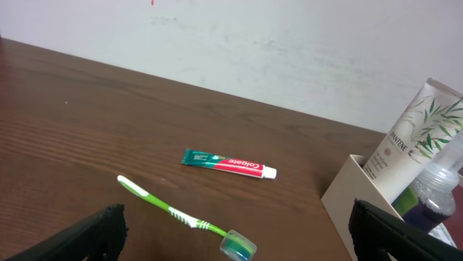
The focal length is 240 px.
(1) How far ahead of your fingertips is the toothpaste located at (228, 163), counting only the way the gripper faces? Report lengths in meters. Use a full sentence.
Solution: The forward distance from the fingertips along the approach axis to the toothpaste located at (228, 163) is 0.235 m.
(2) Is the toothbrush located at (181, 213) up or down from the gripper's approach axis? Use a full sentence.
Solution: For pointing at the toothbrush located at (181, 213), the required vertical shift in the tool frame is down.
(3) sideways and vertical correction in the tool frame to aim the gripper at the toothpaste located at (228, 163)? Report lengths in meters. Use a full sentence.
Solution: The sideways and vertical offset from the gripper's axis to the toothpaste located at (228, 163) is 0.007 m to the left and 0.133 m down.
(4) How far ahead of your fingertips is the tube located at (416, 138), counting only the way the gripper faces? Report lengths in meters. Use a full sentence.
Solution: The forward distance from the fingertips along the approach axis to the tube located at (416, 138) is 0.146 m.
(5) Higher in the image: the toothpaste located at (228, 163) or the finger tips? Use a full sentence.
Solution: The toothpaste located at (228, 163) is higher in the image.
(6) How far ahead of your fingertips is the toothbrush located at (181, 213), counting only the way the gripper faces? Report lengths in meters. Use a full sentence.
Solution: The forward distance from the fingertips along the approach axis to the toothbrush located at (181, 213) is 0.135 m.
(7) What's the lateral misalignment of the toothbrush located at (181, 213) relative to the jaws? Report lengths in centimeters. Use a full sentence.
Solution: The left-right offset of the toothbrush located at (181, 213) with respect to the end effector is 6.1 cm to the left.
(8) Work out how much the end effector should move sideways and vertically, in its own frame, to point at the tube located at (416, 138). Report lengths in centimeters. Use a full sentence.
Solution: To line the gripper up with the tube located at (416, 138) in its own frame, it should move 19.2 cm to the right and 4.2 cm down.
